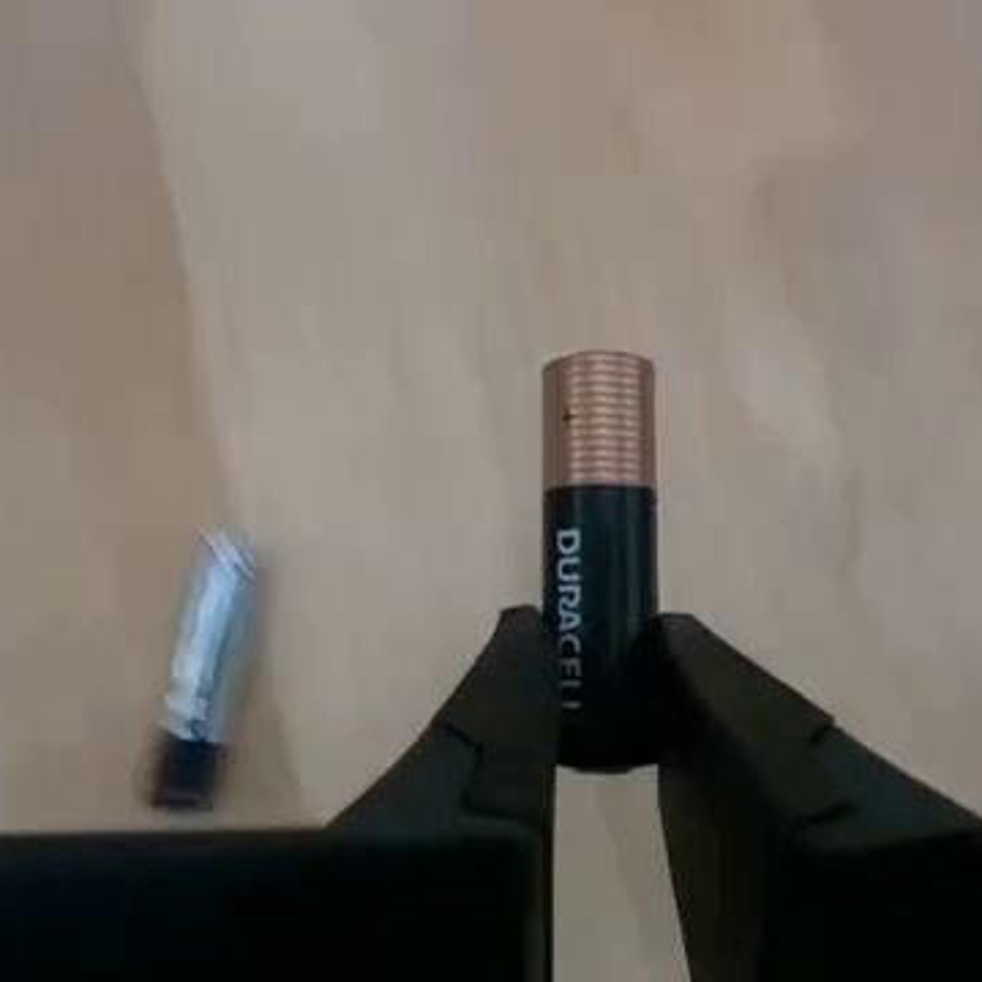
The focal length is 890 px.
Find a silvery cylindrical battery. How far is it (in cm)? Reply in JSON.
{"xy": [200, 713], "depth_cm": 13.8}
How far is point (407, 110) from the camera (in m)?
0.180
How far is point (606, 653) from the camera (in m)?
0.098
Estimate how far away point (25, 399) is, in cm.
16.0
